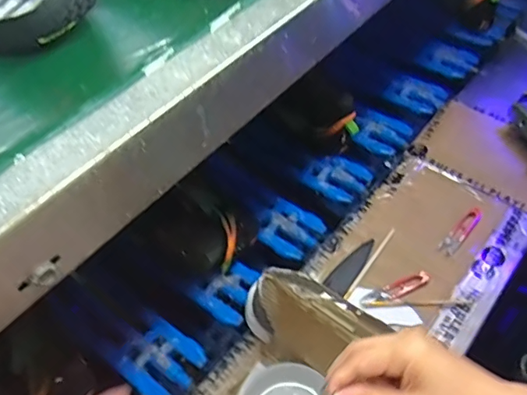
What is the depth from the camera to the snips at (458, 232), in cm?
73.9
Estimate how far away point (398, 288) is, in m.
0.68
